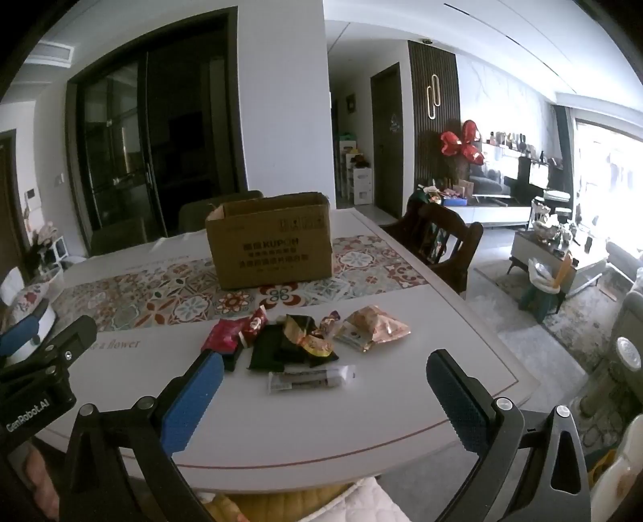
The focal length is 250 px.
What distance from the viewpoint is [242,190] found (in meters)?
1.519

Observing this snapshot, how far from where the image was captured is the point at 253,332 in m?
0.339

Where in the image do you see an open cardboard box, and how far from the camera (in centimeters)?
(270,240), 43.6 centimeters

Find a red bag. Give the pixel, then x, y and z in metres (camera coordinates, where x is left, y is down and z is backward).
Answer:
[225,337], at (0.139, 0.084, -0.318)

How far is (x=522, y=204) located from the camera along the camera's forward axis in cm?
263.1

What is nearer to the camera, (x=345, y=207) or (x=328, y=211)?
(x=328, y=211)

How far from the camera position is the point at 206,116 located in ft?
4.463

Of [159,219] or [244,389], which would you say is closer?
[244,389]

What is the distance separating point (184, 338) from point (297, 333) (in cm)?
20.0

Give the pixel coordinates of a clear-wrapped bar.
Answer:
(312, 378)

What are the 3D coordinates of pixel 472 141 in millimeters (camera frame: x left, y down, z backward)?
(-1742, -1605, -2230)

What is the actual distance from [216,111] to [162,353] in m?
1.716

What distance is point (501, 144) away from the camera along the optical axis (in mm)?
2326

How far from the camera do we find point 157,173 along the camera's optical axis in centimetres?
141.8

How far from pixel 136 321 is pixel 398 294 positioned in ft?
1.728

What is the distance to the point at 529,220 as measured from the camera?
2637 mm

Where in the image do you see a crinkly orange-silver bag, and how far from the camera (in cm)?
(374, 327), 32.1 cm

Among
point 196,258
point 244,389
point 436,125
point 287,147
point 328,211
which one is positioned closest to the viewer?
point 244,389

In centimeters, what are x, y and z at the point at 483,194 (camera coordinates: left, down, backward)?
(-205.5, -106.5, -263.2)

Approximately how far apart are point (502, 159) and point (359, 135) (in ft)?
7.723

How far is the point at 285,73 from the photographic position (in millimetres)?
1185
